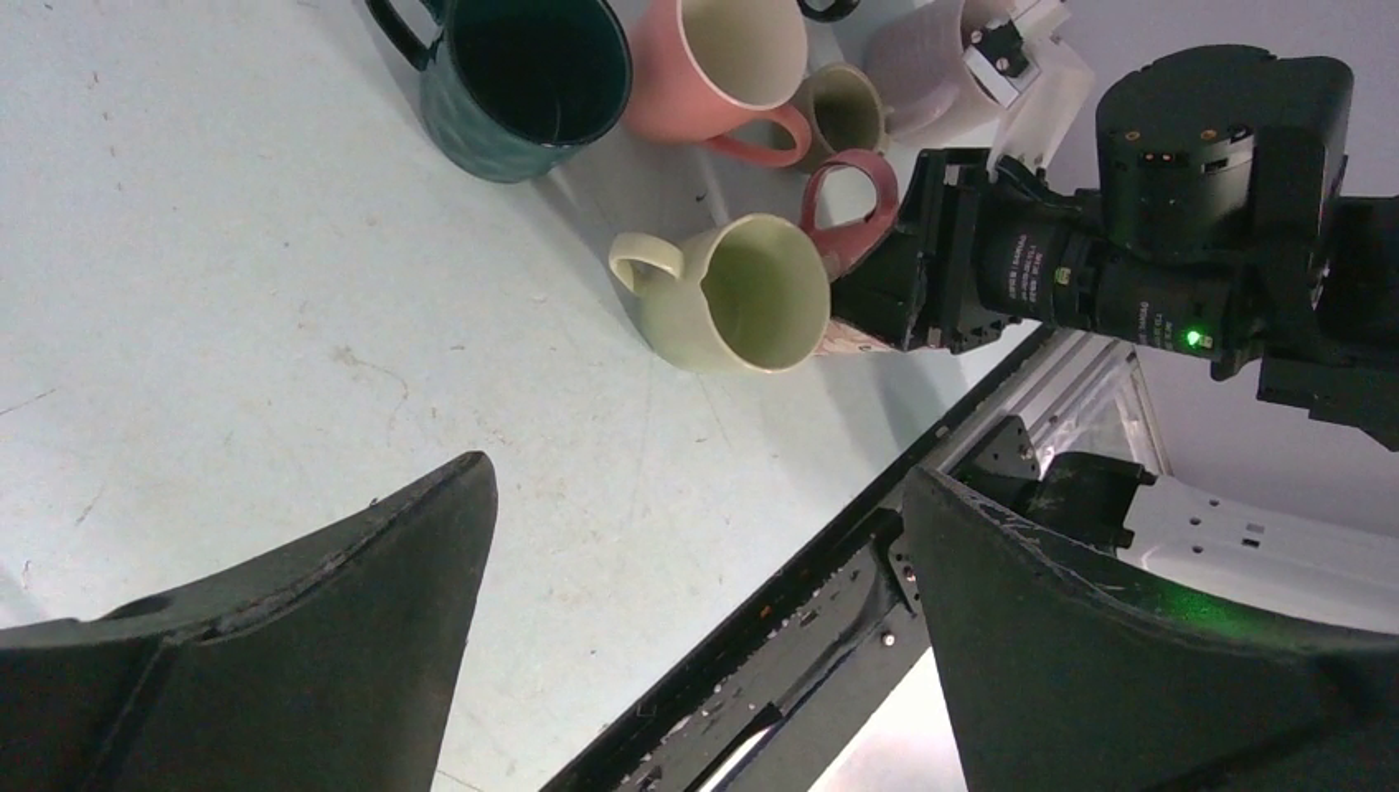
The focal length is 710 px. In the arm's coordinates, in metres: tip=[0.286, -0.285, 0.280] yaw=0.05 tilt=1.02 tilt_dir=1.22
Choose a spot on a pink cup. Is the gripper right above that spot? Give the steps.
Pink cup: at (716, 48)
Where the gripper would land: (433, 444)
Offset right in the image ≈ 0.143 m
Offset up in the image ≈ 0.225 m
Image right, in the arm's axes = (cos(yaw), sin(yaw)) = (cos(0.05), sin(0.05)) = (0.999, 0.050)
Image up, in the arm's axes = (-sin(yaw), cos(yaw)) = (-0.050, 0.999)
Move = offset right · image right + offset up · image up = 0.143 · (0.999, 0.050) + 0.225 · (-0.050, 0.999) = (0.132, 0.232) m
Target = tip + move = (0.286, -0.285) + (0.132, 0.232) = (0.418, -0.053) m
Length of the move = √(0.132² + 0.232²) = 0.267 m
Lined up (within 0.02 m)? 0.267 ≥ 0.02, so no
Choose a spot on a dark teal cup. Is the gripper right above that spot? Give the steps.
Dark teal cup: at (527, 58)
Where the gripper would land: (433, 444)
Offset right in the image ≈ 0.044 m
Offset up in the image ≈ 0.209 m
Image right, in the arm's axes = (cos(yaw), sin(yaw)) = (cos(0.05), sin(0.05)) = (0.999, 0.050)
Image up, in the arm's axes = (-sin(yaw), cos(yaw)) = (-0.050, 0.999)
Move = offset right · image right + offset up · image up = 0.044 · (0.999, 0.050) + 0.209 · (-0.050, 0.999) = (0.034, 0.211) m
Target = tip + move = (0.286, -0.285) + (0.034, 0.211) = (0.320, -0.074) m
Length of the move = √(0.034² + 0.211²) = 0.214 m
Lined up (within 0.02 m)? 0.214 ≥ 0.02, so no
